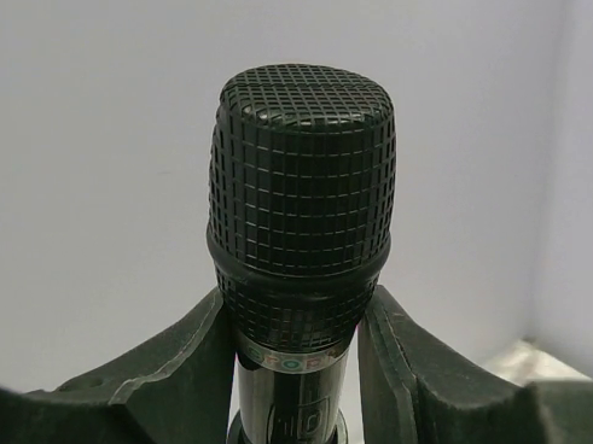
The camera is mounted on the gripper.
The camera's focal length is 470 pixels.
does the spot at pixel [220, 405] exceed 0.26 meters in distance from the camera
no
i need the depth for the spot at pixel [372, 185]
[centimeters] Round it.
9 centimeters
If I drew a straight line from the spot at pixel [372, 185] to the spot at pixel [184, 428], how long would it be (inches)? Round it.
2 inches
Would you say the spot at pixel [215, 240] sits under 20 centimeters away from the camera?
yes
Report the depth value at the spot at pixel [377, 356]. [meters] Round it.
0.09 meters
